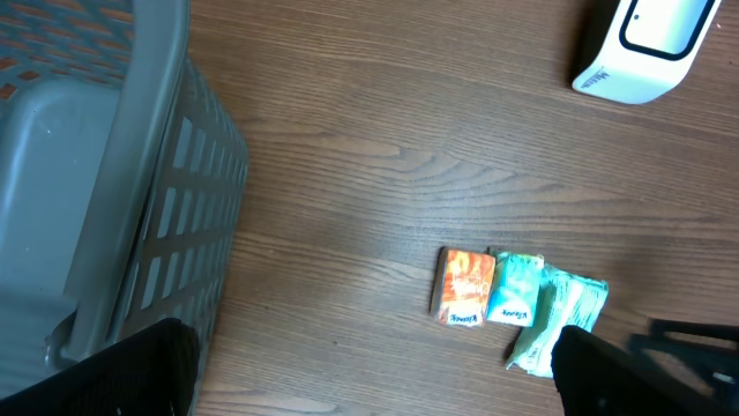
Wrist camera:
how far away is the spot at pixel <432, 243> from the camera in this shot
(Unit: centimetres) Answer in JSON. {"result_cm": 40.7}
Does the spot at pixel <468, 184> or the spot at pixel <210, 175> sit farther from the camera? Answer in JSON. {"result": "spot at pixel <468, 184>"}
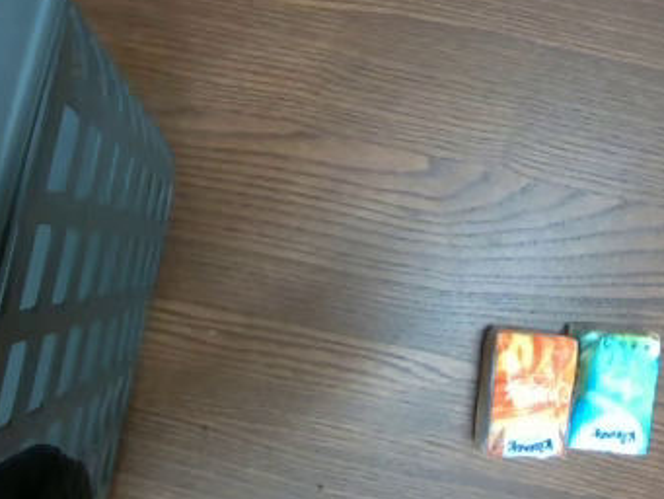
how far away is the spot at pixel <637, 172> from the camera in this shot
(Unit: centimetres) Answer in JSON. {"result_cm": 40.0}
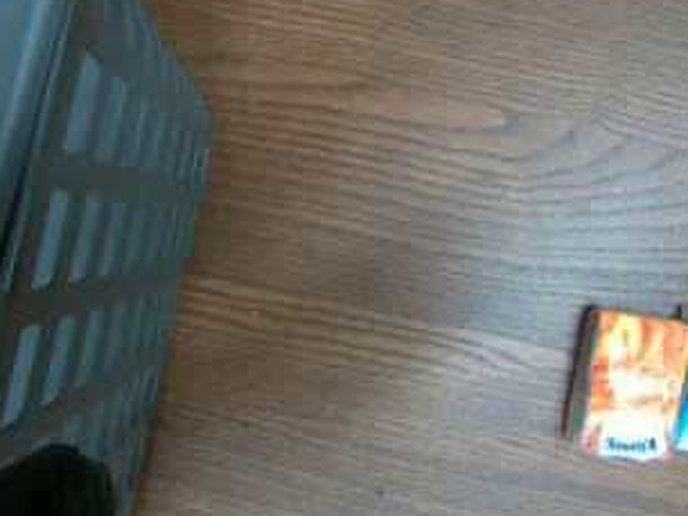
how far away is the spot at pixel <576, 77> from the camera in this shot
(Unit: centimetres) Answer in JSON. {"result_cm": 39.2}
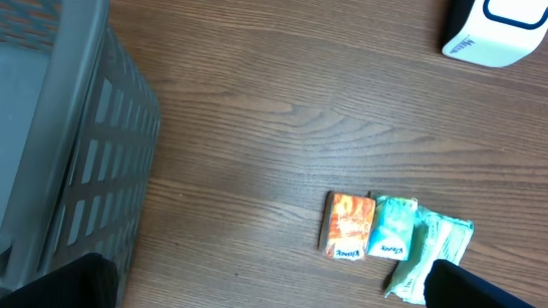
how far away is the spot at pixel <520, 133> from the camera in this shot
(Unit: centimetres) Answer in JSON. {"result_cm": 42.6}
